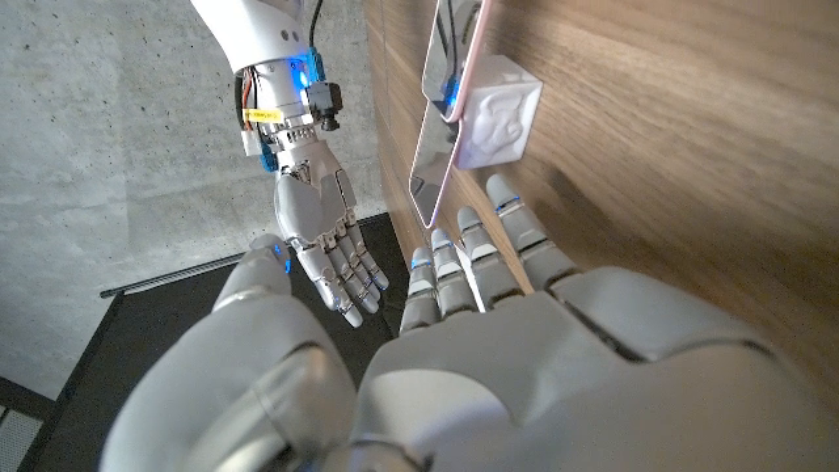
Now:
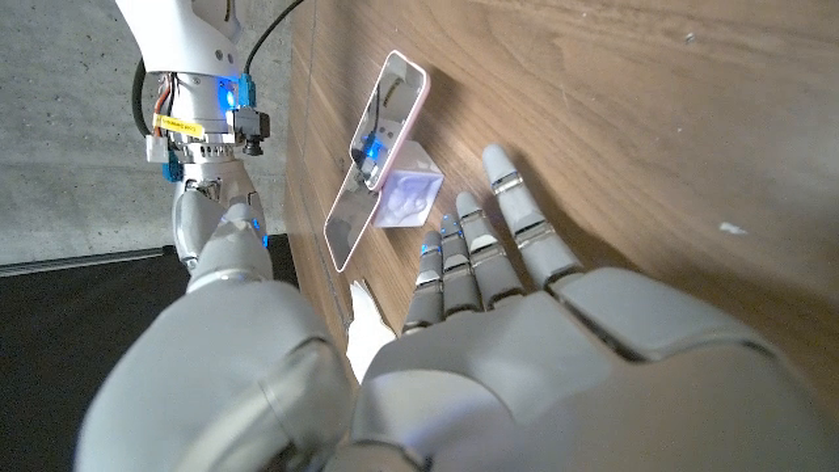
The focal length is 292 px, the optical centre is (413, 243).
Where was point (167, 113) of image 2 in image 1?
[253, 107]
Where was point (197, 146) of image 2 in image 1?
[284, 133]
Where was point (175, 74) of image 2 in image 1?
[253, 67]
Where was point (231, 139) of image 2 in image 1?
[310, 119]
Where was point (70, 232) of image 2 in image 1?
[236, 235]
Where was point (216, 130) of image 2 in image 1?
[296, 113]
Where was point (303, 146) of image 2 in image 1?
[389, 119]
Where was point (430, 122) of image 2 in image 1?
[516, 18]
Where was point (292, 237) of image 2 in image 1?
[393, 215]
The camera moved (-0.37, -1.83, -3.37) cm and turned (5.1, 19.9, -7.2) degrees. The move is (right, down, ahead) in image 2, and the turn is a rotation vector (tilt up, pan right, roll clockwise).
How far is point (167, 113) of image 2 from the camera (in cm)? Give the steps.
Match in image 1: (253, 107)
Lens distortion: small, but non-square pixels can throw off triangulation
Depth ≈ 26.5 cm
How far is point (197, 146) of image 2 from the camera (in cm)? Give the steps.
Match in image 1: (284, 133)
Lens distortion: small, but non-square pixels can throw off triangulation
Depth ≈ 28.3 cm
